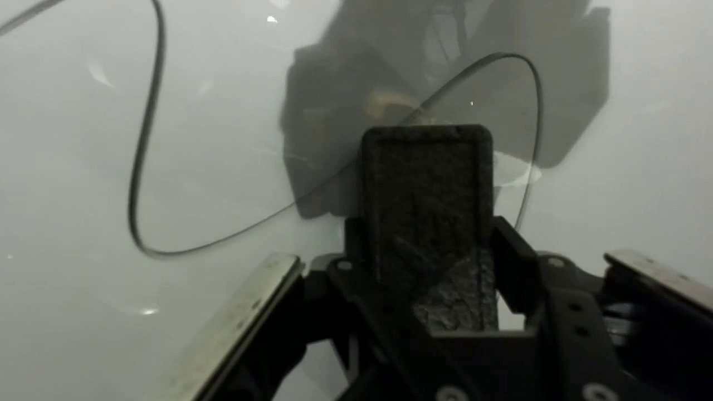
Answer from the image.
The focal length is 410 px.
**Give the depth of the black oblong eraser @ column 426, row 177 relative to the camera. Answer in a sentence.**
From the lens, the black oblong eraser @ column 426, row 177 is about 15.2 cm away.

**Give the depth of pixel column 274, row 272 relative to the camera. Answer in a sentence.**
From the lens, pixel column 274, row 272 is about 11.5 cm away.

**Give the depth of pixel column 468, row 301 relative to the camera. Answer in a sentence.**
From the lens, pixel column 468, row 301 is about 14.7 cm away.

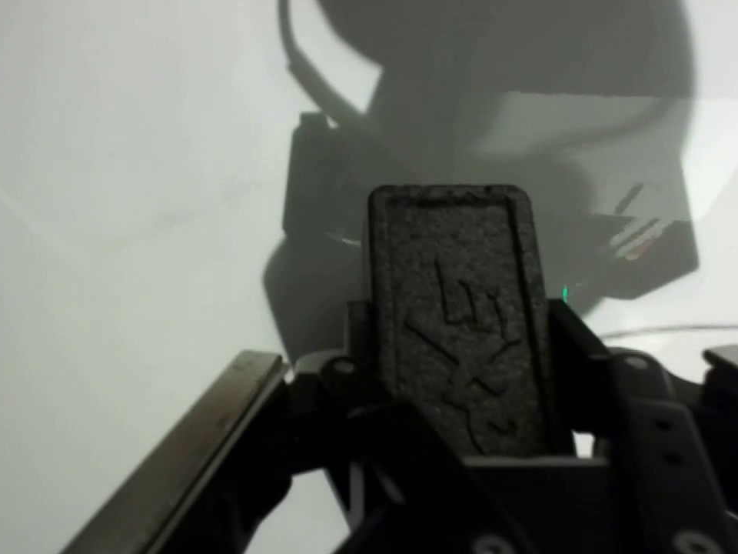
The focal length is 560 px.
**Give the depth of the eraser @ column 457, row 238 relative to the camera. Answer in a sentence.**
From the lens, the eraser @ column 457, row 238 is about 16.3 cm away.

**Give the depth of pixel column 626, row 429 relative to the camera. Answer in a sentence.**
From the lens, pixel column 626, row 429 is about 9.6 cm away.

**Give the depth of pixel column 465, row 176 relative to the camera. Answer in a sentence.**
From the lens, pixel column 465, row 176 is about 24.2 cm away.

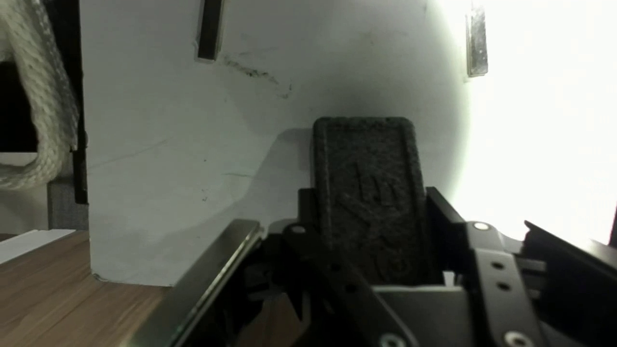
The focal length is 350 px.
**Give the depth of pixel column 442, row 173 relative to the camera. Answer in a sentence.**
From the lens, pixel column 442, row 173 is about 19.2 cm away.

**Give the depth of the eraser @ column 368, row 183 relative to the camera. Answer in a sentence.**
From the lens, the eraser @ column 368, row 183 is about 15.7 cm away.

**Give the depth of pixel column 334, row 173 relative to the camera. Answer in a sentence.**
From the lens, pixel column 334, row 173 is about 15.9 cm away.

